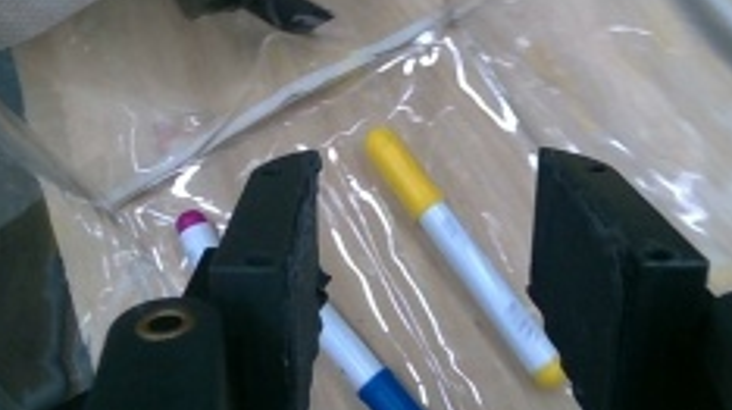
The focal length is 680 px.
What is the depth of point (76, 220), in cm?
31.9
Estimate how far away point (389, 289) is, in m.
0.302
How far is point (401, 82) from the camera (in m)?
0.341
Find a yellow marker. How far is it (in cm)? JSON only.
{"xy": [398, 164], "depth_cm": 31.1}
